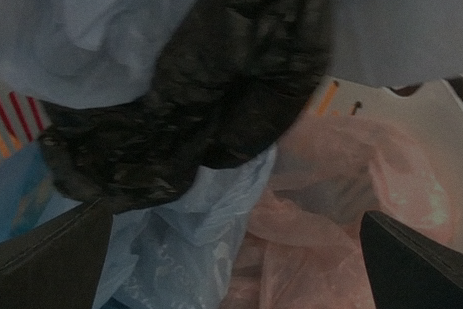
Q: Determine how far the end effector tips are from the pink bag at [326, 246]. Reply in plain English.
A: Distance from the fingertips to the pink bag at [326, 246]: 17 cm.
